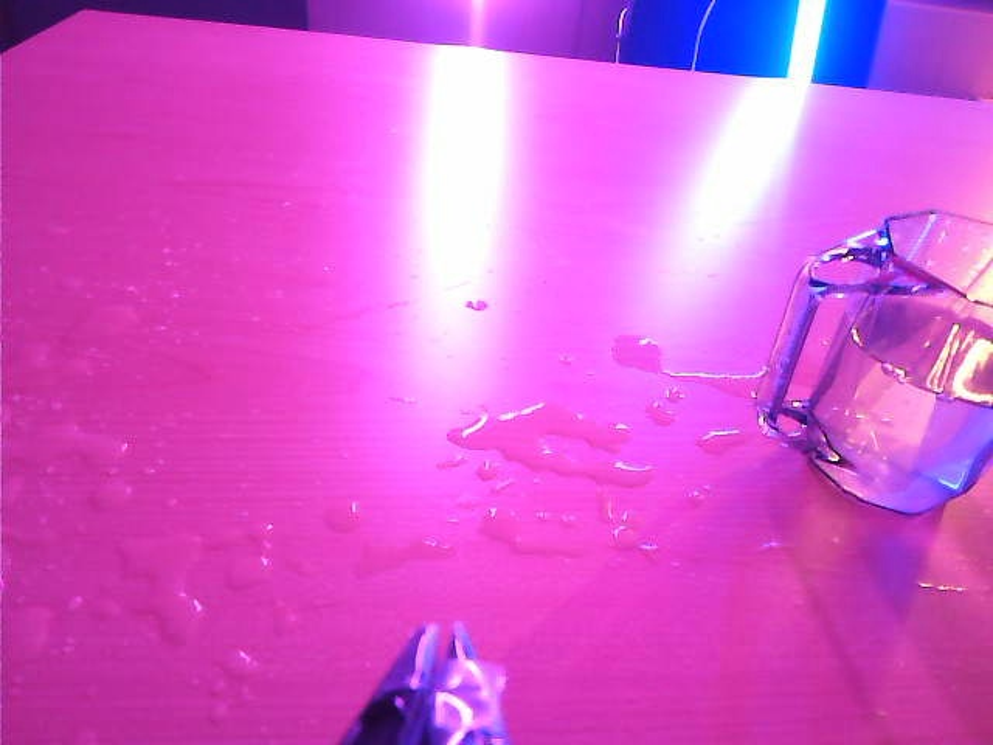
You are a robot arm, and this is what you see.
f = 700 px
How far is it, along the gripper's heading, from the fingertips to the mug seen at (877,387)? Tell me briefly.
16.8 centimetres more.
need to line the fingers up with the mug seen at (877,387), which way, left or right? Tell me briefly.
Should be right.
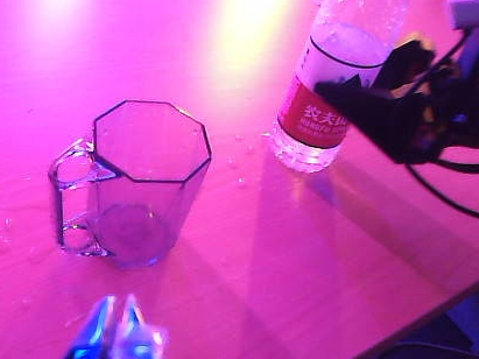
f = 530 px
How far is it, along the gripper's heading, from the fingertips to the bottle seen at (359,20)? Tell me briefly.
32.7 centimetres more.
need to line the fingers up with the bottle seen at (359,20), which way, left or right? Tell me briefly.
Should be right.
